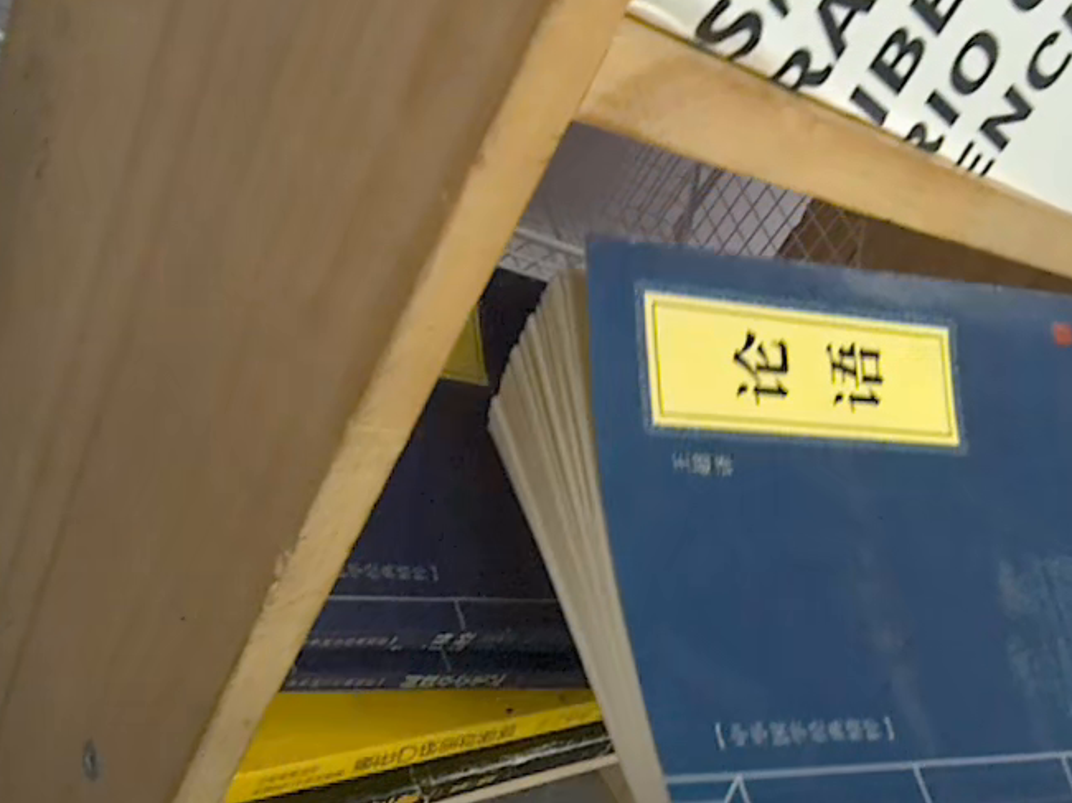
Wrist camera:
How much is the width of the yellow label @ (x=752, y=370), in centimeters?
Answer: roughly 3.0 centimeters
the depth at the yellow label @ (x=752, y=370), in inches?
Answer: roughly 10.3 inches
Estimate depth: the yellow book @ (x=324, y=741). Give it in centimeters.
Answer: roughly 29.8 centimeters
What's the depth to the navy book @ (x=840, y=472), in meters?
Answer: roughly 0.265 meters
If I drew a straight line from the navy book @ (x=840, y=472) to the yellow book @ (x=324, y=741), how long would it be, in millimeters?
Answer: roughly 150 millimeters
